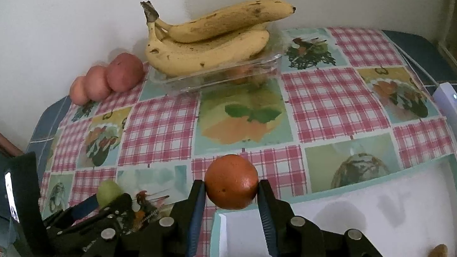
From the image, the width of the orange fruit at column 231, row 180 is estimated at 1.2 inches.
